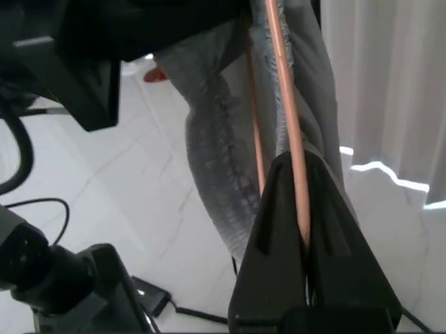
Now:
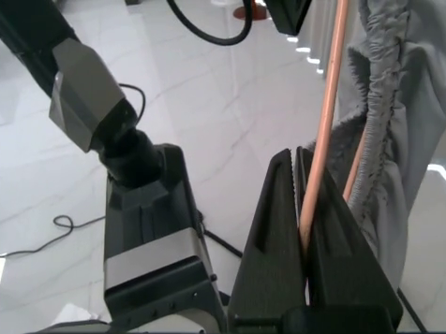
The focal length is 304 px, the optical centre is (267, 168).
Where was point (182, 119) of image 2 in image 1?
[120, 198]
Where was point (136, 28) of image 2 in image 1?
[46, 121]
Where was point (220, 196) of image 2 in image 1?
[183, 265]
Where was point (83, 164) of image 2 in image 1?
hidden
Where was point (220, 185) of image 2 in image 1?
[180, 254]
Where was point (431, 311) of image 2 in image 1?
[421, 302]
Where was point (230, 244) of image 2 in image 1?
[208, 313]
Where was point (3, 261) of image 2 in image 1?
out of view
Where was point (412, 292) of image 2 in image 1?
[399, 289]
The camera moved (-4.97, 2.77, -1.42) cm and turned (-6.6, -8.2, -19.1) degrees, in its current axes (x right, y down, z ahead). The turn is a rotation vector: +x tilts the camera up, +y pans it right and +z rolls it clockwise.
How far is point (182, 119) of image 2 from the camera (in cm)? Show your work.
Match in image 1: (120, 198)
Lens distortion: small
Corrected for the turn = (120, 198) rotated by (6.6, 8.2, 19.1) degrees = (173, 123)
Disparity in x = 173 - 182 = -9 px, too small to triangulate
Depth by eye: about 178.6 cm
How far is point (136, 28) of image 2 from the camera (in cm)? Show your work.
Match in image 1: (46, 121)
Lens distortion: small
Corrected for the turn = (46, 121) rotated by (6.6, 8.2, 19.1) degrees = (130, 30)
Disparity in x = 130 - 136 = -6 px, too small to triangulate
Depth by eye: about 270.4 cm
